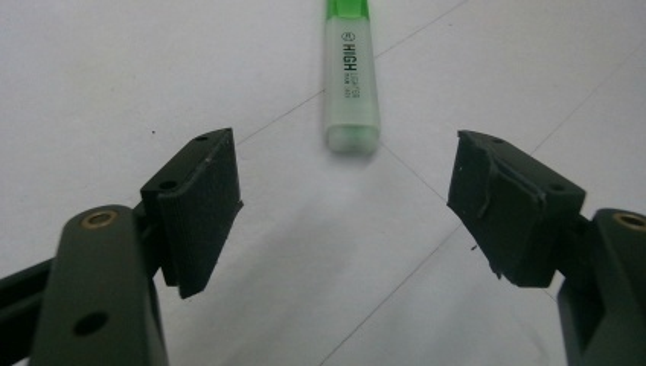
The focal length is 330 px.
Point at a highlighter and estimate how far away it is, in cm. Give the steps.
Position in the image: (351, 78)
Edge pixels: (323, 78), (375, 78)
Apparent span = 375 − 323 = 52 px
Real span ≈ 2.6 cm
Distance = focal length × real span ÷ apparent span = 330 × 2.6 ÷ 52 = 16.5 cm
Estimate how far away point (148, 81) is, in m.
0.171
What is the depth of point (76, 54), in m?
0.178
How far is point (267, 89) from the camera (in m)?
0.171
